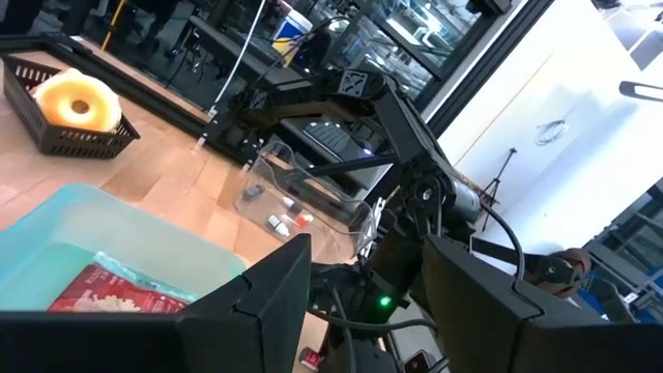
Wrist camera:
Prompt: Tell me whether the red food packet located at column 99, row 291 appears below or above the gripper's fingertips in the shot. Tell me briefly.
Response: In the shot, the red food packet located at column 99, row 291 is below the gripper's fingertips.

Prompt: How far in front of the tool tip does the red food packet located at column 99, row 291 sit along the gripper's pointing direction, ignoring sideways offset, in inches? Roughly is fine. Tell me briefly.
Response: Estimated 6 inches.

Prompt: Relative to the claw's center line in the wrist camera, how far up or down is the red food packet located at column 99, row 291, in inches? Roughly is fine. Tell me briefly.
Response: 5 inches down in the wrist view.

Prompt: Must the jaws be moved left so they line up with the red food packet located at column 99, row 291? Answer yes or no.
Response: Yes

